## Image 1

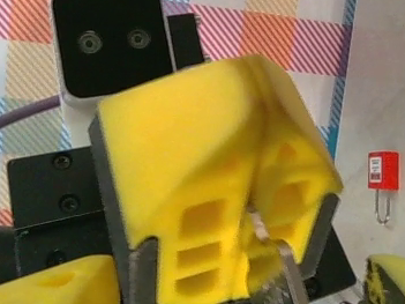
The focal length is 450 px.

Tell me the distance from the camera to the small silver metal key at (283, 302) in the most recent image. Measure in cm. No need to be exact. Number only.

9

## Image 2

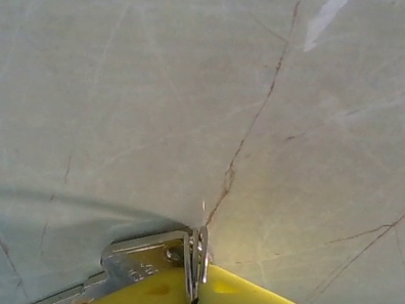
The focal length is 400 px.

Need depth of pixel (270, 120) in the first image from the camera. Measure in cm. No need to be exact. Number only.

8

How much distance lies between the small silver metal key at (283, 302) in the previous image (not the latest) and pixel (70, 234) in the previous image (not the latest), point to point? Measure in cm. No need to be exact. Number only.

8

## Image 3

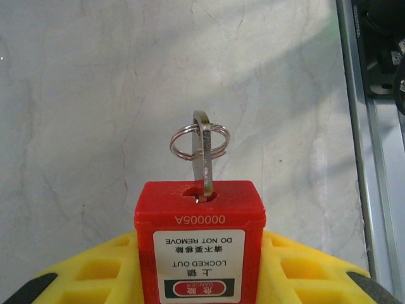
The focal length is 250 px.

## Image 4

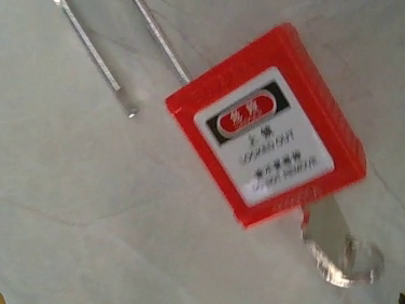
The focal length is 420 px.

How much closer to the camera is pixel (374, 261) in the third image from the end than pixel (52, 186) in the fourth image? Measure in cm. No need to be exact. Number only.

7

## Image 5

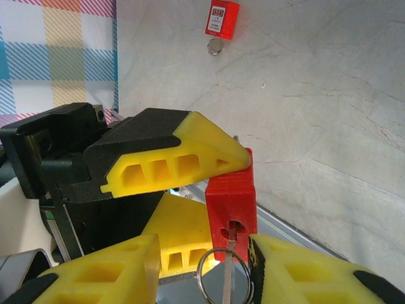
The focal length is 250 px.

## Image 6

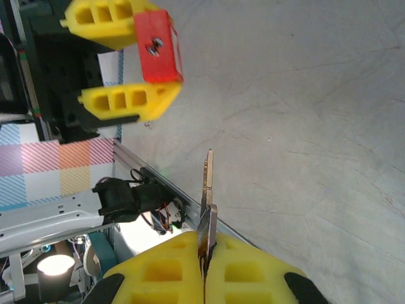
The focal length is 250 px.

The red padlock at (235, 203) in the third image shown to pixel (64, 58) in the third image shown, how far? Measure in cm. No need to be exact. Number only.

35

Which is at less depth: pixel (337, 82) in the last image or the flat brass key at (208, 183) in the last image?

flat brass key at (208, 183) in the last image

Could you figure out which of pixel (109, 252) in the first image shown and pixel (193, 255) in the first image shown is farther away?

pixel (109, 252) in the first image shown

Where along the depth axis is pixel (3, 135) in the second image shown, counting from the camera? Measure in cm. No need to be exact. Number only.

7

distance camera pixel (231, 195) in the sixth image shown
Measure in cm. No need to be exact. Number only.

40

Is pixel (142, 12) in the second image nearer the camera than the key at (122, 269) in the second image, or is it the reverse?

pixel (142, 12) in the second image

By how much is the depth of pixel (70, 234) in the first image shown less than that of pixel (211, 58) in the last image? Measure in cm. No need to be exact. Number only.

26

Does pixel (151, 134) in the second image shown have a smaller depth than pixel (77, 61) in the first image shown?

yes

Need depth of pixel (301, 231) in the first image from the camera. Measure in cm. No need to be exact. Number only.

11

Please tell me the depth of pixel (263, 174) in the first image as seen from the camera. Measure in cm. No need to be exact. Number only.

9

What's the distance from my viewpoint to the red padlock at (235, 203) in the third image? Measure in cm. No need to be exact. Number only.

7

